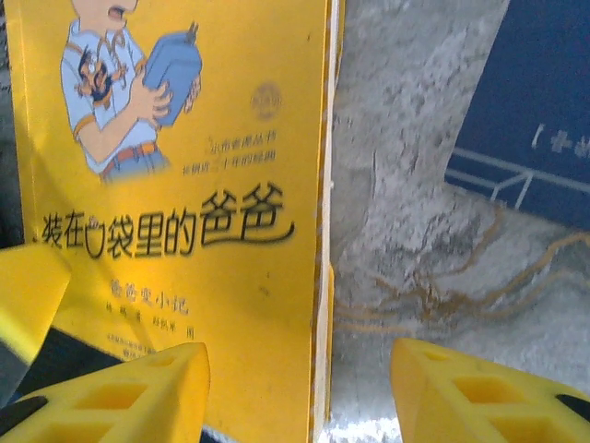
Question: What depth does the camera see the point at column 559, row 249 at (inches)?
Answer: 3.6in.

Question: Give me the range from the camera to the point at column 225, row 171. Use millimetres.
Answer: 109mm.

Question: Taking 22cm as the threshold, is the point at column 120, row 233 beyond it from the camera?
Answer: No.

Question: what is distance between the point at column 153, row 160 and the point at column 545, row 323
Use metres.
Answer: 0.128m.

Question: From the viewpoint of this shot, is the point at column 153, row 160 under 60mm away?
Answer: No.

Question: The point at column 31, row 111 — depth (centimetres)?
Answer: 14.9cm.

